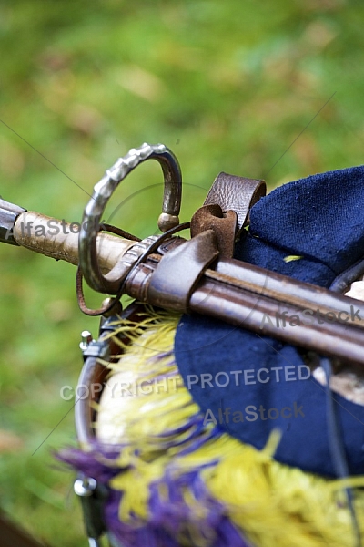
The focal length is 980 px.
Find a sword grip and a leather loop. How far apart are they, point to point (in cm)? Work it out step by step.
Sword grip: pixel (65, 240), depth ≈ 82.6 cm
Leather loop: pixel (227, 210), depth ≈ 84.0 cm
Difference in the image plane ≈ 14.0 cm
Depth difference = 84.0 − 82.6 = 1.4 cm
Straight-line distance = √(difference in the image plane² + depth difference²) = √(14.0² + 1.4²) = 14.1 cm
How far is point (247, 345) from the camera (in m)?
0.742
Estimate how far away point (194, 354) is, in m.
0.737
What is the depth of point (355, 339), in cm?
71.3
